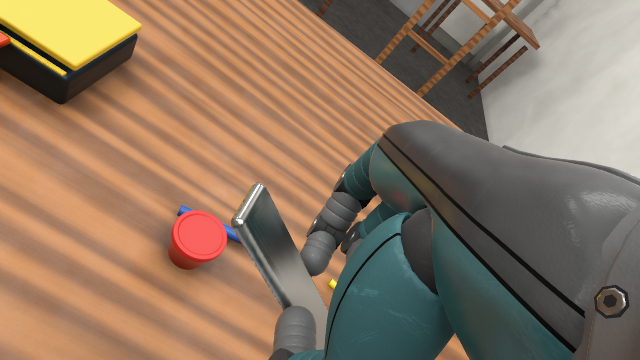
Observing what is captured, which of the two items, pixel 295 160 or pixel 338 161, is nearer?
pixel 295 160

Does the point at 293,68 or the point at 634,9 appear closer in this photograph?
the point at 293,68

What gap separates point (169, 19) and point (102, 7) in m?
0.206

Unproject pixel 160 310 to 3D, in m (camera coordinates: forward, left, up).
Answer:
(0.469, 0.187, -0.153)

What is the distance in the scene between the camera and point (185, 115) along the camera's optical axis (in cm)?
66.7

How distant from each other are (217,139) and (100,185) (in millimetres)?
210

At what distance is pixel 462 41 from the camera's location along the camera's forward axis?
4575mm

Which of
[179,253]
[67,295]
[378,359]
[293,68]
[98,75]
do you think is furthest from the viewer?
[293,68]

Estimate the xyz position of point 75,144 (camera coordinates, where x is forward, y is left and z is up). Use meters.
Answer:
(0.527, 0.323, 0.047)

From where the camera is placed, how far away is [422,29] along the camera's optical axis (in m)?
4.071

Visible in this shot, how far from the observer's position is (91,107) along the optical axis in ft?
1.881

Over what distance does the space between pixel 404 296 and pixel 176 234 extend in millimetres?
433

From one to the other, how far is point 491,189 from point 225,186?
1.915 ft

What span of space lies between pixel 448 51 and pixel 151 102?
456.2cm

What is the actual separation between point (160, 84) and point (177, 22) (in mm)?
196

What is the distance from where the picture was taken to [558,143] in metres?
2.877

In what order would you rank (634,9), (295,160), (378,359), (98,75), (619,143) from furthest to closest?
(634,9) → (619,143) → (295,160) → (98,75) → (378,359)

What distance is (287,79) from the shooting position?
2.968 ft

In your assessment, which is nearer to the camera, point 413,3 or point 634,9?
point 634,9

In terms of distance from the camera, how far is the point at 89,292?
1.437 ft

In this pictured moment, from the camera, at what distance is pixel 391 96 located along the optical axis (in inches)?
45.86

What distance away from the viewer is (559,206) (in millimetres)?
63

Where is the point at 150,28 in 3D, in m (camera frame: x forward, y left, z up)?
(0.742, 0.315, 0.281)
